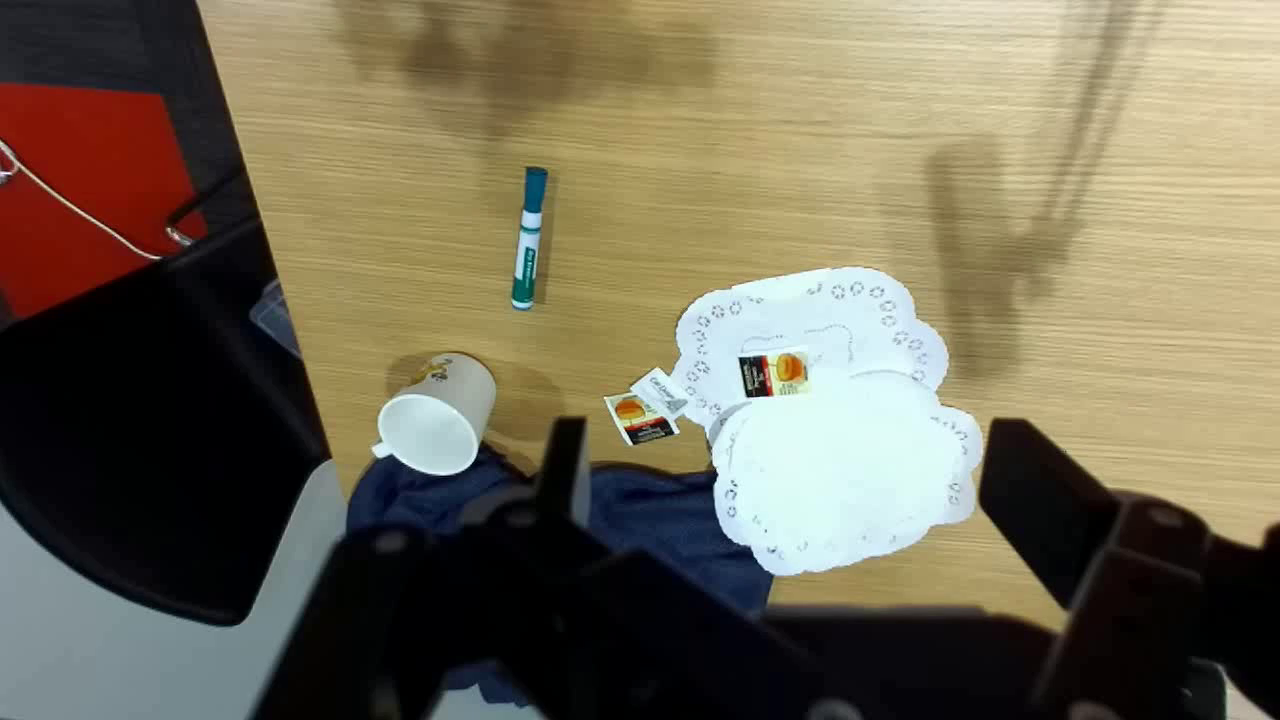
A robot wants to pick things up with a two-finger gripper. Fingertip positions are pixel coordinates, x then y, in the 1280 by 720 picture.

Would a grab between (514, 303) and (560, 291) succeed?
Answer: No

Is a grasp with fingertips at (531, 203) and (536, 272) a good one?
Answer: No

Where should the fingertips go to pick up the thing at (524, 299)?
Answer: [[512, 232], [552, 242]]

